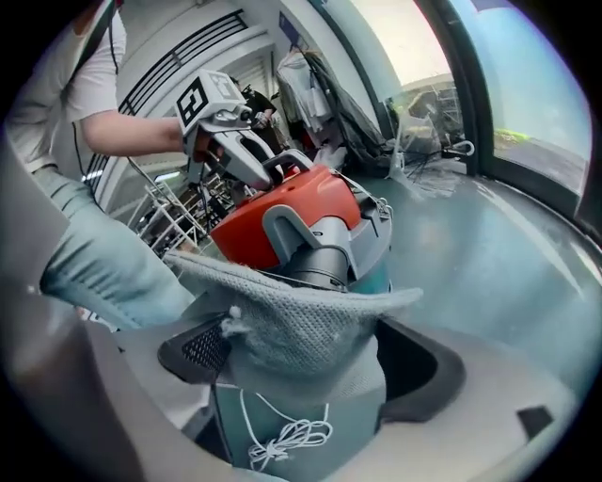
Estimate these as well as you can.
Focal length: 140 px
nearer of pixel <294, 316> and pixel <213, 126> = pixel <294, 316>
pixel <405, 146> z-depth = 60 centimeters
pixel <401, 201> compared to pixel <333, 245>, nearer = pixel <333, 245>
estimated depth of pixel <325, 181> = 14 centimeters
pixel <294, 316> ↔ pixel <405, 146> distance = 97 centimeters
pixel <414, 214> distance to camera = 51 centimeters
